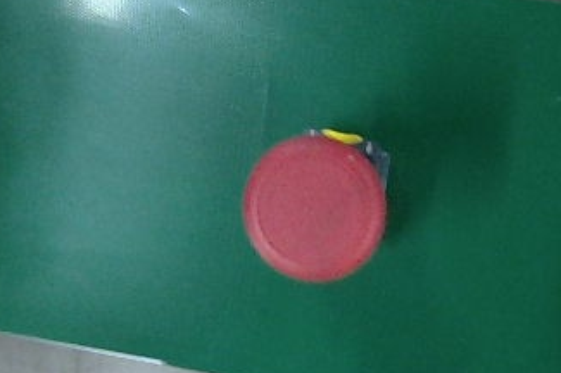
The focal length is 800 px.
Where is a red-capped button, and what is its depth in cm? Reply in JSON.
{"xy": [315, 197], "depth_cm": 20.5}
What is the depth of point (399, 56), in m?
0.278
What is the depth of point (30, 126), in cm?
29.1
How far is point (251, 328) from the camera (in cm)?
29.4
